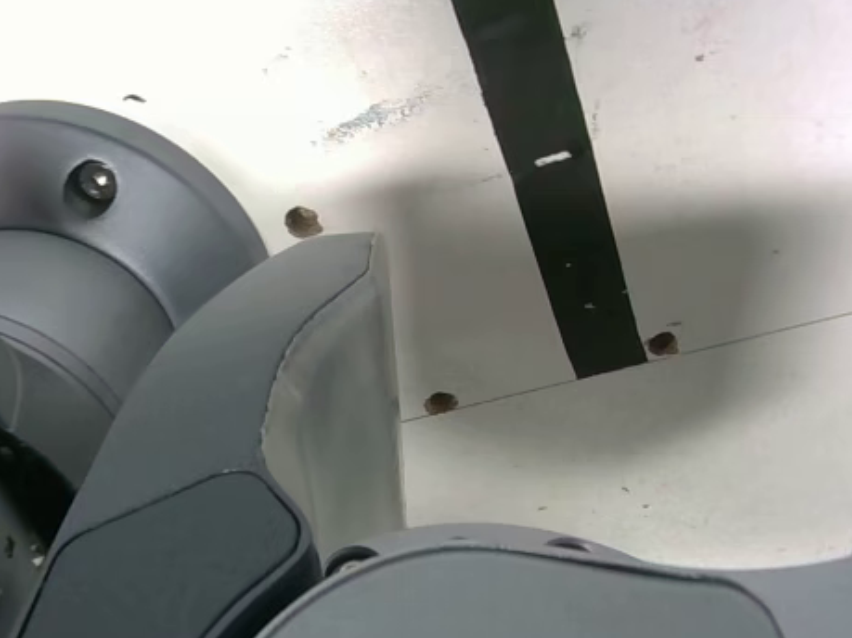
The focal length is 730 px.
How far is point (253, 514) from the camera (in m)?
0.07
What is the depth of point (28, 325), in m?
0.14
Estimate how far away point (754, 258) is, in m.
0.18
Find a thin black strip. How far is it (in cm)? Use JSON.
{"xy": [533, 123], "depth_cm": 16.6}
